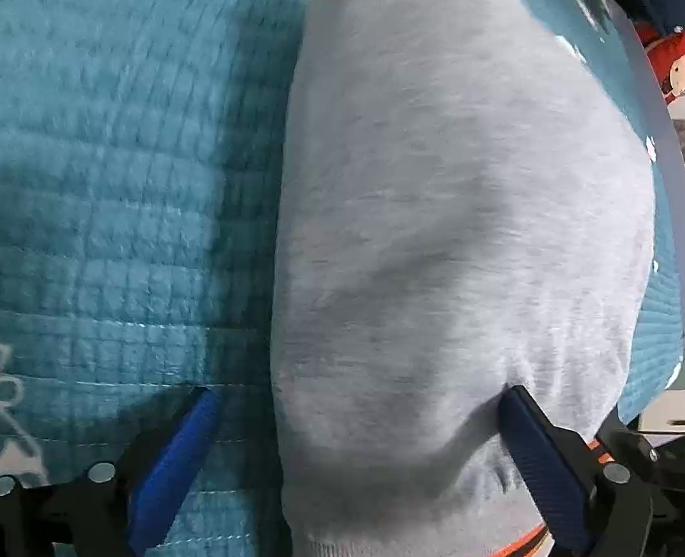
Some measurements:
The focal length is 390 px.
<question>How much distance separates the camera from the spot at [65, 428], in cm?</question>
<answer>~8.8 cm</answer>
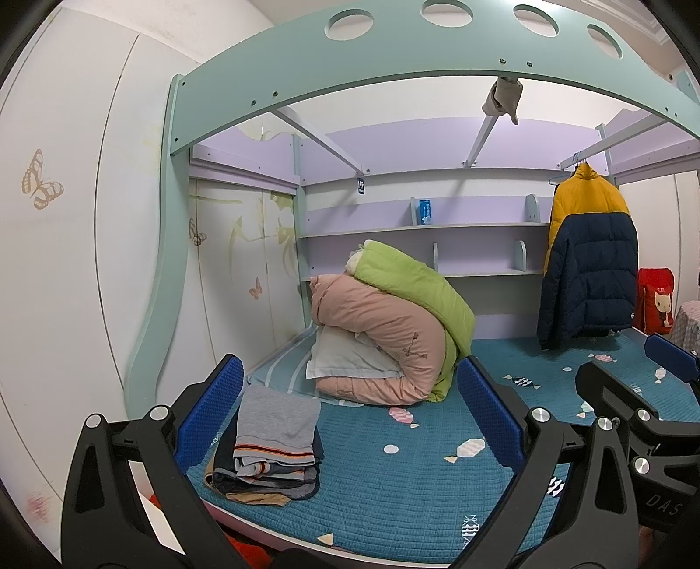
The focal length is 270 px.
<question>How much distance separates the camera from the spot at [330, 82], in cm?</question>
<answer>~44.0 cm</answer>
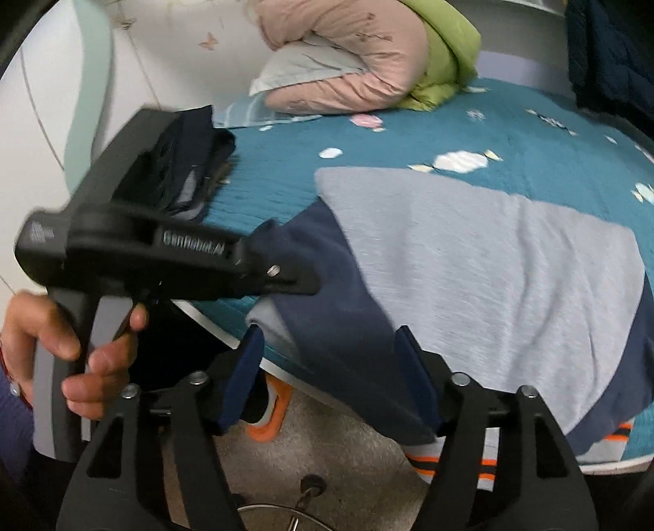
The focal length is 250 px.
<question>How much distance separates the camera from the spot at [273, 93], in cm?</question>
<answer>~59.6 cm</answer>
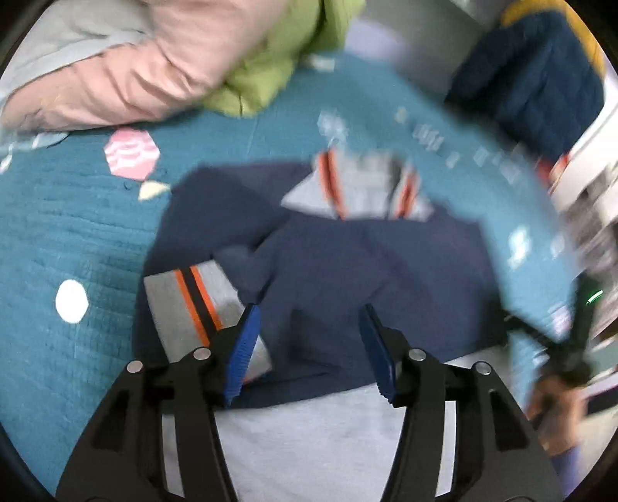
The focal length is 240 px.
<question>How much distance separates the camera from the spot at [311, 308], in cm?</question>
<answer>~17.8 cm</answer>
